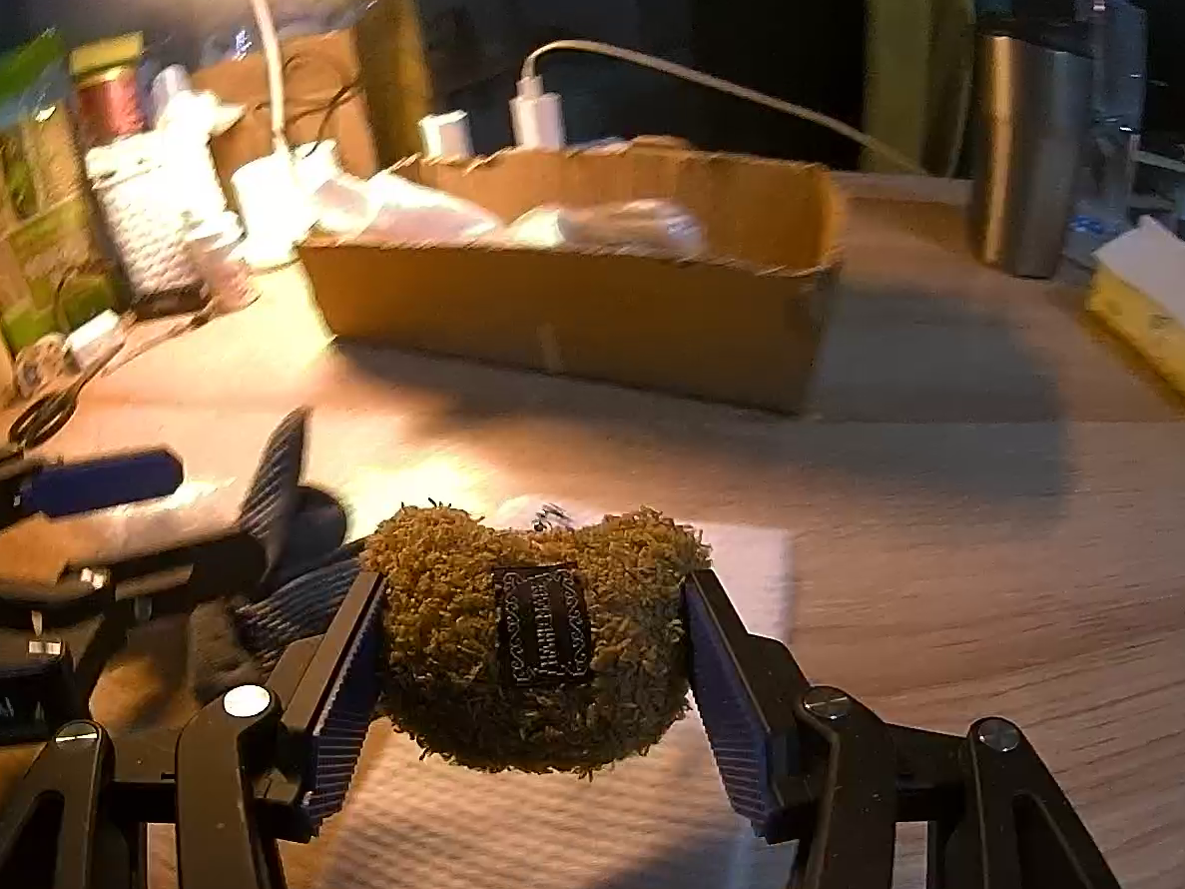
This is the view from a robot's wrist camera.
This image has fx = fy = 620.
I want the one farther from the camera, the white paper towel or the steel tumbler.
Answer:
the steel tumbler
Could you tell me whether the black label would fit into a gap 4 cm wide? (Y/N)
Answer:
Y
